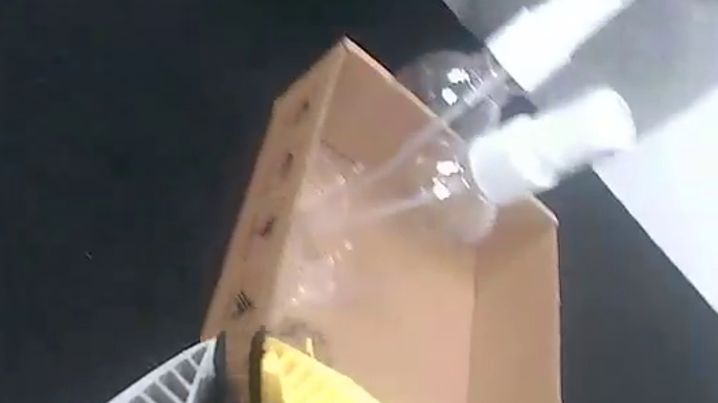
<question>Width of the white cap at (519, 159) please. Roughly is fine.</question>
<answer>Best guess: 21 mm.</answer>
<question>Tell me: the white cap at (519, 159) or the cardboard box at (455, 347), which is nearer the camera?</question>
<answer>The nearer one is the white cap.</answer>
